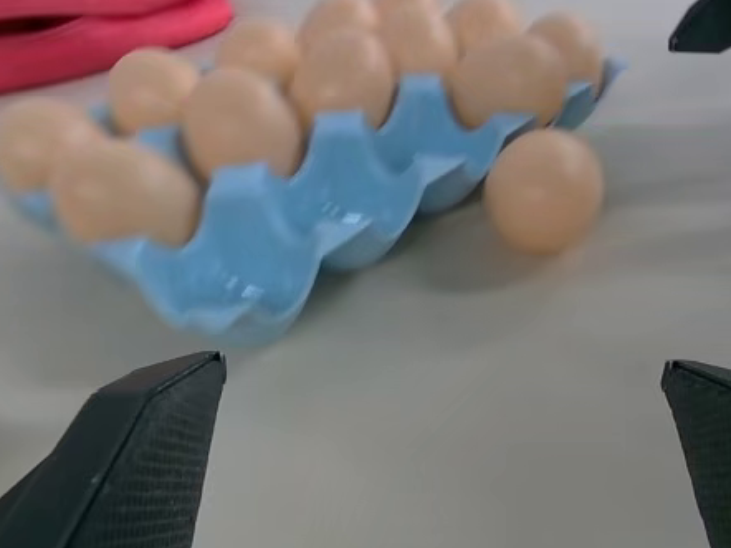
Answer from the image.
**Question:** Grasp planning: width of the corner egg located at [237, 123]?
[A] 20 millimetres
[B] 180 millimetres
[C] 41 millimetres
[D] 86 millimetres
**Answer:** C

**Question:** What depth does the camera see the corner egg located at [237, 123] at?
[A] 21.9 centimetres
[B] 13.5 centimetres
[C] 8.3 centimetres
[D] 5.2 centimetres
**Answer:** A

